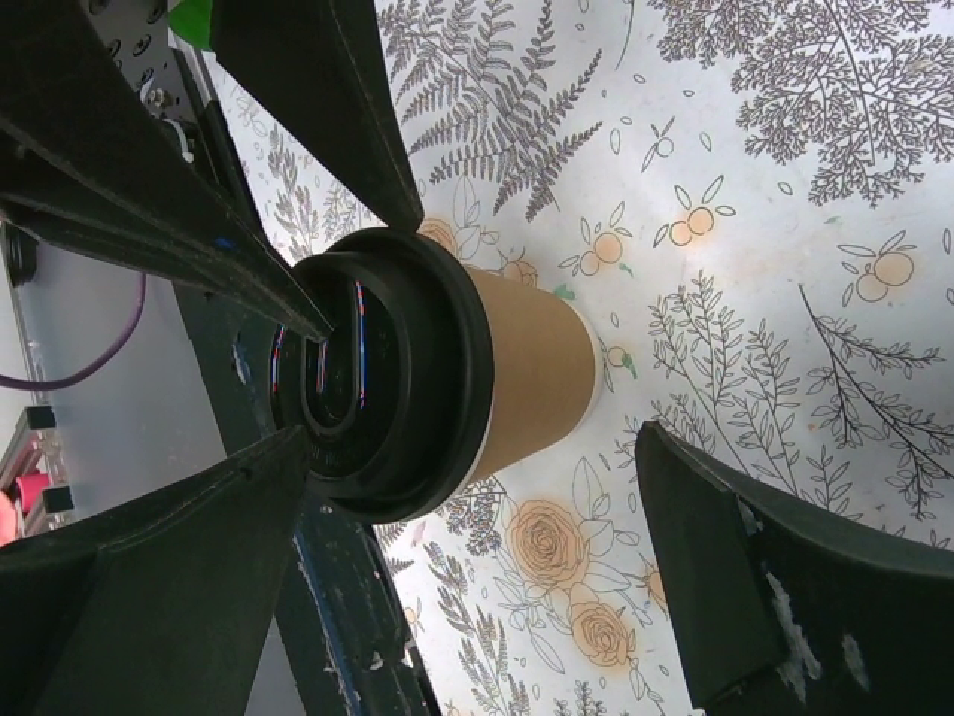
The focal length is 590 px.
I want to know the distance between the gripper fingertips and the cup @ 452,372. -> My estimate: 0.7 inches.
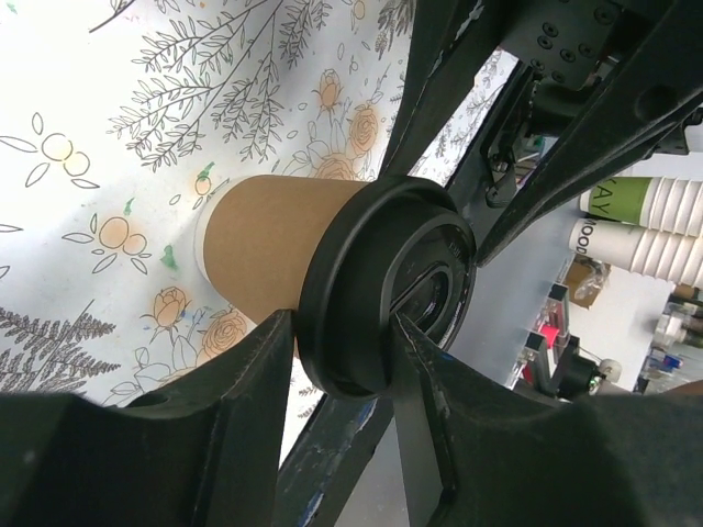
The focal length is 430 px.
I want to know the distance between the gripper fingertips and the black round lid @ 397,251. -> My estimate: 1.3 inches.
